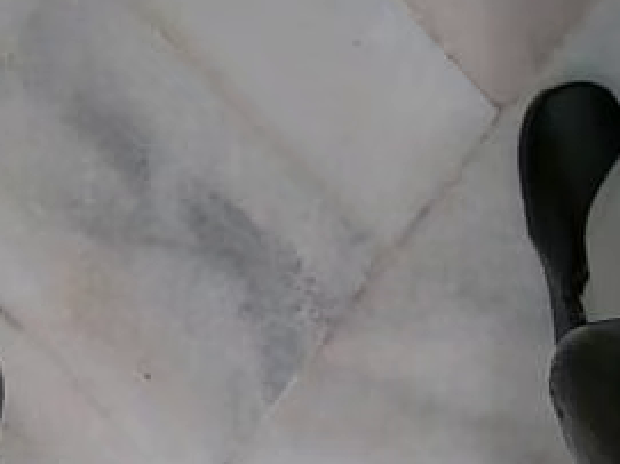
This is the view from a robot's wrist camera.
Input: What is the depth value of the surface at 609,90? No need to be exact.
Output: 59 cm
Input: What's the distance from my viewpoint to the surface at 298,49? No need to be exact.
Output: 59 cm
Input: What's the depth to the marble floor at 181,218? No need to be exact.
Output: 61 cm
